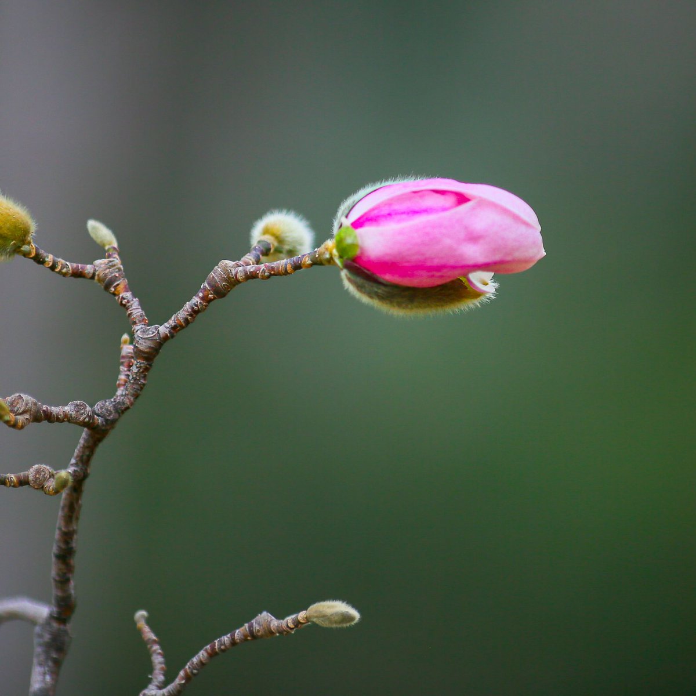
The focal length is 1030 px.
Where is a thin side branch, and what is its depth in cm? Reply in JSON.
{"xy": [239, 276], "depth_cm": 22.6}
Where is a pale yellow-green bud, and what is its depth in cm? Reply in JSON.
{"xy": [283, 234], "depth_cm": 25.5}
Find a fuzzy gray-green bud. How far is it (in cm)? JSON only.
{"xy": [333, 613], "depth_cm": 21.5}
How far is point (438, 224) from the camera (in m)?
0.212
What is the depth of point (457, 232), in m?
0.211
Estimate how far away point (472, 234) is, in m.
0.211
